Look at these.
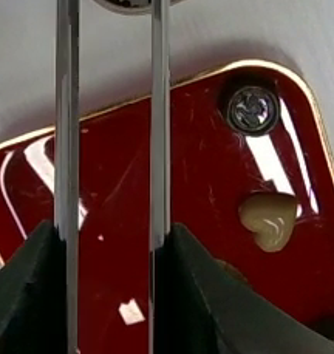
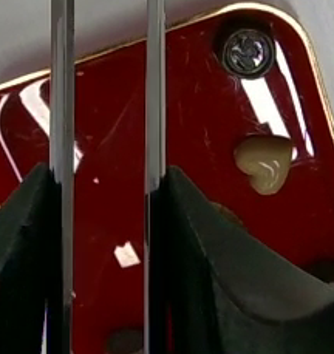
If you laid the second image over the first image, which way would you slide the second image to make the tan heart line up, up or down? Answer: down
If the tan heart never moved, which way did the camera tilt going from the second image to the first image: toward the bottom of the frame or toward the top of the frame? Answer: toward the top of the frame
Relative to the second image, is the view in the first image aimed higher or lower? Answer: higher
